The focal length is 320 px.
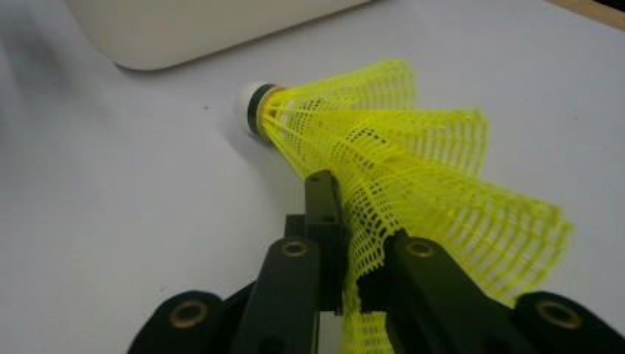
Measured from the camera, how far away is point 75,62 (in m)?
0.20

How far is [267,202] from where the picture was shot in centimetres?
14.2

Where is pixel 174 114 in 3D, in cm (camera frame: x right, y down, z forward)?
(-7.4, -3.4, 17.3)

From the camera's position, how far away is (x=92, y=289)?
116 mm

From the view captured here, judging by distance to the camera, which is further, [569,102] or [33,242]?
[569,102]

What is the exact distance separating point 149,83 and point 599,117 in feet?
0.87

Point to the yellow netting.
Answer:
(413,192)

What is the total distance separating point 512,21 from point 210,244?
0.913ft

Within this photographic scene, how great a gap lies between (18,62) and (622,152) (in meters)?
0.35

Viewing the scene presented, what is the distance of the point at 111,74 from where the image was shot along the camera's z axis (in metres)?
0.19

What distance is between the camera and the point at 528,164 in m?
0.16

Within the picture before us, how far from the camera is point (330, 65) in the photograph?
20.6cm

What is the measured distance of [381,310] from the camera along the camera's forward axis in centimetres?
7.4

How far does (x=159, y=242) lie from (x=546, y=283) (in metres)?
0.14

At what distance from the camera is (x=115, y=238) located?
12.9 centimetres

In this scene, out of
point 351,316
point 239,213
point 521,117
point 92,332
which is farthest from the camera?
point 521,117

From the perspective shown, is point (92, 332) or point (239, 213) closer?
point (92, 332)

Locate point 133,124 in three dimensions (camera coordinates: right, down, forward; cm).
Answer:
(-9.3, -2.7, 16.7)
